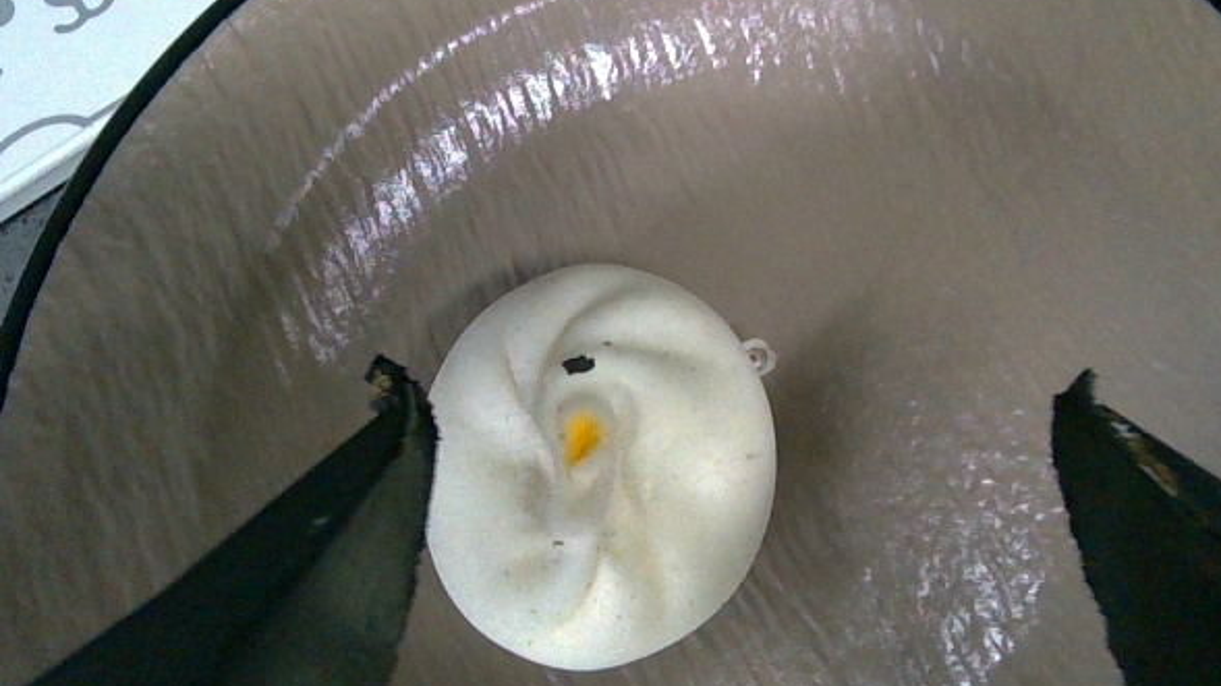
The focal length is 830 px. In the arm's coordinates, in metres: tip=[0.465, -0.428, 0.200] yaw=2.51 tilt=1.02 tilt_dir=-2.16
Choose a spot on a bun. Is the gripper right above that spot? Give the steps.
Bun: at (604, 496)
Going straight down, the gripper lands at: (727, 463)
Offset right in the picture ≈ -0.018 m
Offset up in the picture ≈ -0.004 m
Picture right, in the arm's axes = (cos(yaw), sin(yaw)) = (cos(2.51), sin(2.51)) = (-0.807, 0.590)
Picture up, in the arm's axes = (-sin(yaw), cos(yaw)) = (-0.590, -0.807)
Move = offset right × picture right + offset up × picture up = -0.018 × (-0.807, 0.590) + (-0.004) × (-0.590, -0.807) = (0.017, -0.007) m
Target = tip + move = (0.465, -0.428) + (0.017, -0.007) = (0.482, -0.435) m
Distance to move = √(0.017² + (-0.007)²) = 0.018 m
Lined up (within 0.02 m)? 0.018 < 0.02, so yes
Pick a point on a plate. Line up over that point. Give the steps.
Plate: at (828, 108)
Going straight down, the gripper lands at: (727, 463)
Offset right in the picture ≈ 0.021 m
Offset up in the picture ≈ 0.071 m
Picture right, in the arm's axes = (cos(yaw), sin(yaw)) = (cos(2.51), sin(2.51)) = (-0.807, 0.590)
Picture up, in the arm's axes = (-sin(yaw), cos(yaw)) = (-0.590, -0.807)
Move = offset right × picture right + offset up × picture up = 0.021 × (-0.807, 0.590) + 0.071 × (-0.590, -0.807) = (-0.059, -0.045) m
Target = tip + move = (0.465, -0.428) + (-0.059, -0.045) = (0.406, -0.473) m
Distance to move = √((-0.059)² + (-0.045)²) = 0.074 m
Lined up before the move (within 0.02 m)? 0.074 ≥ 0.02, so no
